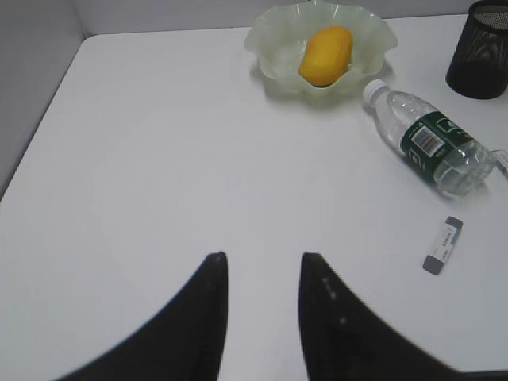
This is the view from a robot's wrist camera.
Which way along the image's horizontal axis does the mango need to go to meet the bottle? Reply with left or right.
Answer:
right
At a 10 cm opening, is the mango too wide for the gripper fingers? Reply YES or NO.
Answer:
NO
In the frame, which way do you look from the mango to find the bottle: down or up?
Answer:
down
